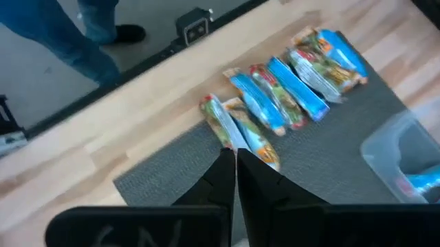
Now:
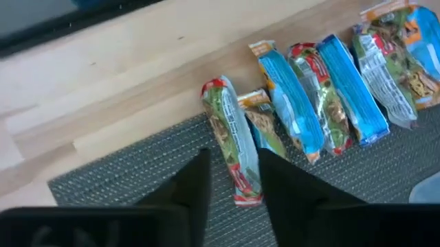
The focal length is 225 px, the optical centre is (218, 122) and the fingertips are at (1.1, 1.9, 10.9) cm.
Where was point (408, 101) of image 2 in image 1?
[332, 85]
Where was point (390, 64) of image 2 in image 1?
[315, 65]
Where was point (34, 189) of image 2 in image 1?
[105, 187]
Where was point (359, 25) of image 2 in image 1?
[288, 47]
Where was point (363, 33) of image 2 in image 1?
[291, 52]
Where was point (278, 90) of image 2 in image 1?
[246, 95]
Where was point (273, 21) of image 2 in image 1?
[235, 57]
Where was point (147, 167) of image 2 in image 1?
[174, 160]
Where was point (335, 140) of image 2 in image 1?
[292, 119]
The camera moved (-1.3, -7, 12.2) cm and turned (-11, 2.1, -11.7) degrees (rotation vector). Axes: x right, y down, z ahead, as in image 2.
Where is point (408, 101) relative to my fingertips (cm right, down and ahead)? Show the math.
In image 1: (332, 85)
Lens distortion: small
With the camera's turn undone = (332, 85) rotated by (11, -2.1, 11.7) degrees = (336, 64)
Parallax in x = 336 - 408 = -72 px
Pixels from centre = 336 - 218 = 118 px
Depth = (focal length * move right - pixels from centre * move ahead) / parallax = (225 * (-1.3) - 118 * 12.2) / (-72) = (-292.5 - 1439.6) / (-72) = -1732.1 / (-72) = 24.1 cm
Right of the camera ~ 20.7 cm
Down from the camera ~ -2.3 cm
From the fingertips = (right, down, depth) - fingertips = (20.7, -2.3, 24.1) - (1.1, 1.9, 10.9) = (19.6, -4.2, 13.2) cm
Between the fingers? no
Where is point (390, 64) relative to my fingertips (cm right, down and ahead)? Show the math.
In image 1: (315, 65)
Lens distortion: small
With the camera's turn undone = (315, 65) rotated by (11, -2.1, 11.7) degrees = (325, 40)
Parallax in x = 325 - 390 = -65 px
Pixels from centre = 325 - 218 = 107 px
Depth = (focal length * move right - pixels from centre * move ahead) / parallax = (225 * (-1.3) - 107 * 12.2) / (-65) = (-292.5 - 1305.4) / (-65) = -1597.9 / (-65) = 24.6 cm
Right of the camera ~ 19.2 cm
Down from the camera ~ -6.5 cm
From the fingertips = (right, down, depth) - fingertips = (19.2, -6.5, 24.6) - (1.1, 1.9, 10.9) = (18.1, -8.4, 13.7) cm
Between the fingers? no
